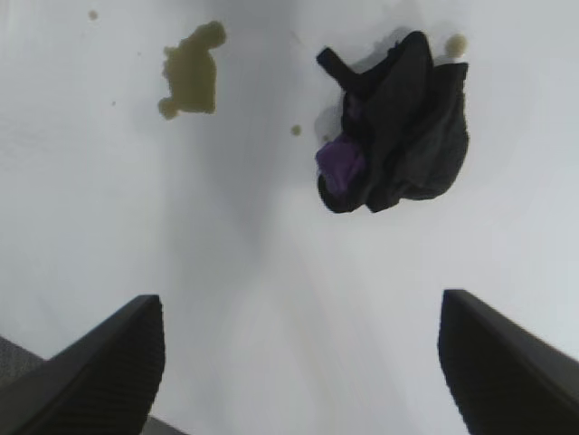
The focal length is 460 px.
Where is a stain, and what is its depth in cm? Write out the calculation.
Pixel: (190, 70)
Edge pixels: (187, 112), (197, 28)
Span in the image = √((197 − 187)² + (112 − 28)²) = 85 px
Real span ≈ 5.6 cm
Depth = focal length × real span / span in the image = 460 × 5.6 / 85 = 30.3 cm
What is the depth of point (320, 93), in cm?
28.7
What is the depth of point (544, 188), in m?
0.258
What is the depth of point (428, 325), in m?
0.288
